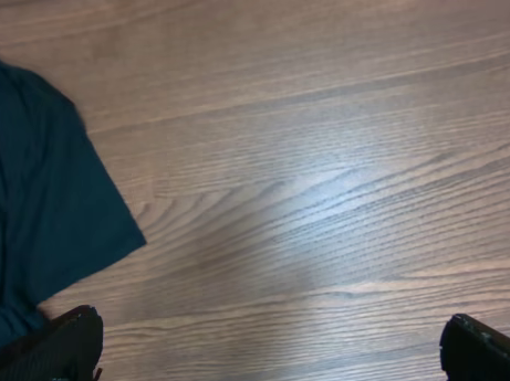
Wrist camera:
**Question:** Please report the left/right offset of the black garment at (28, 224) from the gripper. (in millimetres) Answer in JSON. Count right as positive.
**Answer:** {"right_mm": -261}

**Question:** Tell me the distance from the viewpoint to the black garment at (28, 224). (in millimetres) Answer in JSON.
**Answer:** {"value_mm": 378}

